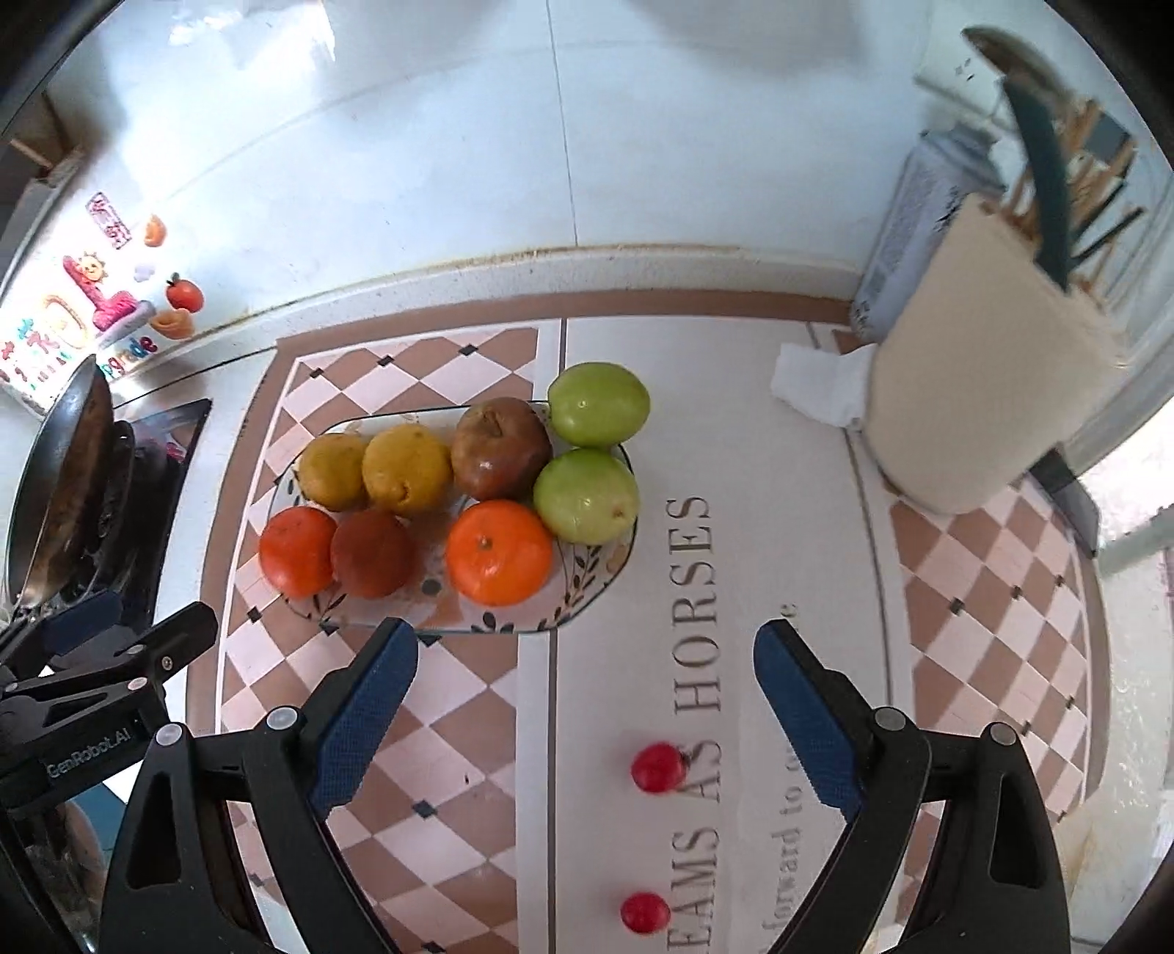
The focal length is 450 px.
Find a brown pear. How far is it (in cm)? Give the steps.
Position in the image: (501, 448)
Edges: (500, 397), (502, 499)
Span in pixels = √((502 - 500)² + (499 - 397)²) = 102 px
Real span ≈ 6.3 cm
Distance = focal length × real span / span in pixels = 450 × 6.3 / 102 = 27.8 cm
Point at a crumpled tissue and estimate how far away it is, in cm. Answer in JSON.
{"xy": [822, 386], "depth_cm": 32.1}
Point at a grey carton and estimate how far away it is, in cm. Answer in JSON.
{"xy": [918, 221], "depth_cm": 22.0}
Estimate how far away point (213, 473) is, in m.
0.35
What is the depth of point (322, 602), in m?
0.27
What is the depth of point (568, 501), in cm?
24.2
